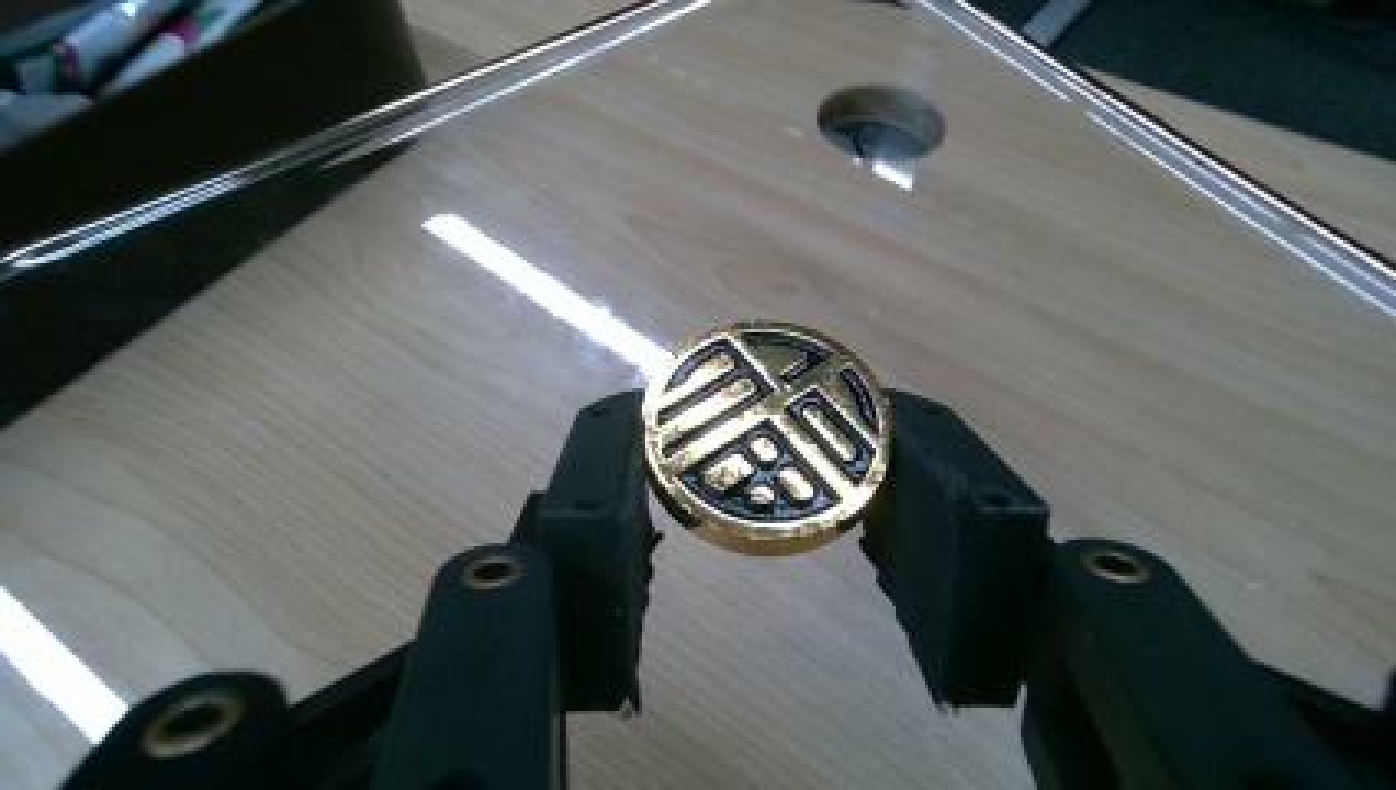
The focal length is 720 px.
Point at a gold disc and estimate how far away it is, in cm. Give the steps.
Location: (768, 413)
Edges: (646, 437), (890, 437)
Size in the image = 890 − 646 = 244 px
Physical size ≈ 3.1 cm
Depth = focal length × physical size ÷ size in the image = 720 × 3.1 ÷ 244 = 9.1 cm
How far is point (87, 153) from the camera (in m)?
0.19
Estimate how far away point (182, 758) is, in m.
0.05
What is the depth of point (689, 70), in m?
0.30
